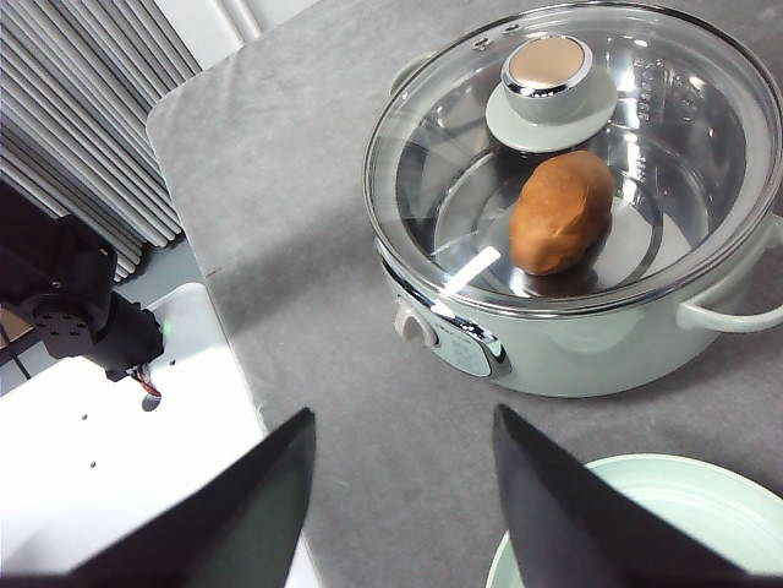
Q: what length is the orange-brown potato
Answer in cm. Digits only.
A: 9.0
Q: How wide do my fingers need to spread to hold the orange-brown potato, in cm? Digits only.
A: 6.2
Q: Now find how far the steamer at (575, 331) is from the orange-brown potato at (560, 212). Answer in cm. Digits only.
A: 9.3
